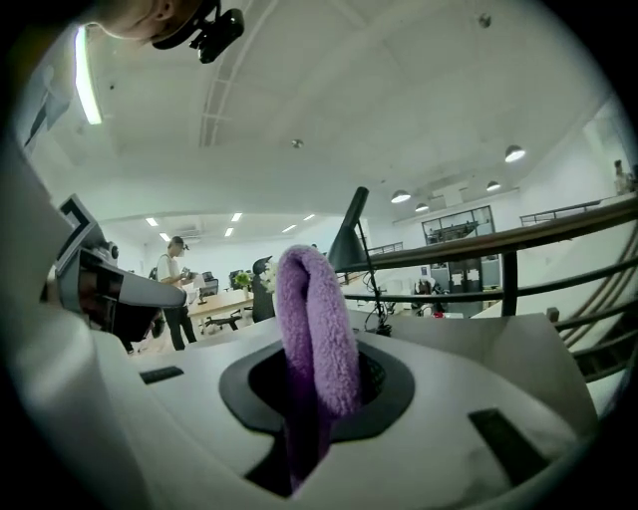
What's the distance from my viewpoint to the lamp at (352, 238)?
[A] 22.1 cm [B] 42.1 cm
B
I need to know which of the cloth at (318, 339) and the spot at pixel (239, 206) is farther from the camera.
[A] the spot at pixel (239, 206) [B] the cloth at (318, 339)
A
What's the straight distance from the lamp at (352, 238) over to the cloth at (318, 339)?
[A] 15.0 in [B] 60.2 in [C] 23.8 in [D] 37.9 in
A
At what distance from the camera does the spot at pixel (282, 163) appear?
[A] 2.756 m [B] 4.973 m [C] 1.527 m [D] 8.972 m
A
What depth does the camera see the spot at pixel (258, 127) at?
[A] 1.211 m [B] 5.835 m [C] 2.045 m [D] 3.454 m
C
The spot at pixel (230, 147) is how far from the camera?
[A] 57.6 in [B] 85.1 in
B
